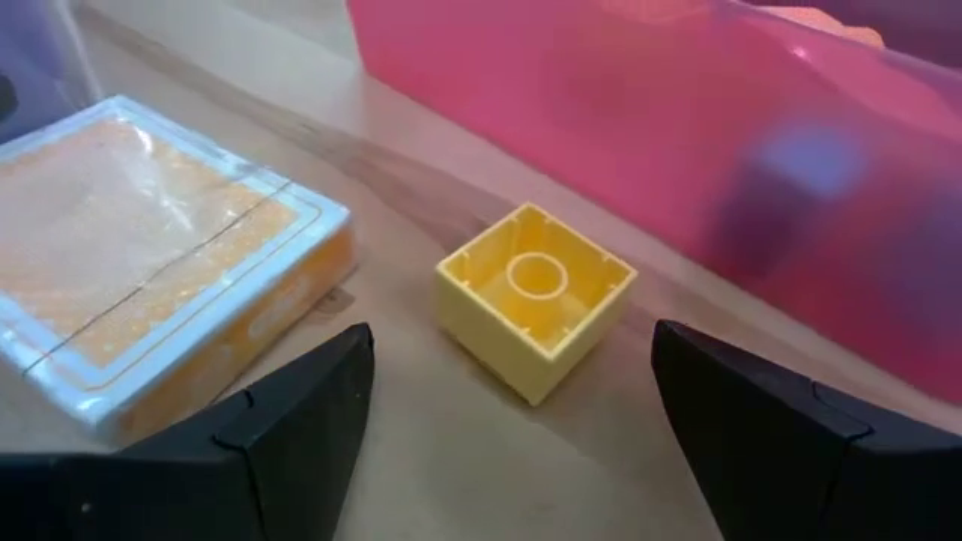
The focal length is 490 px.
Q: Which of the two gets the smaller horizontal pixel coordinate, the small yellow brick seen at (535, 295) or the orange picture card seen at (145, 325)?
A: the orange picture card
Q: If the photo were rotated 180 degrees, would the small yellow brick seen at (535, 295) be to the right or left of the orange picture card seen at (145, 325)?
A: left
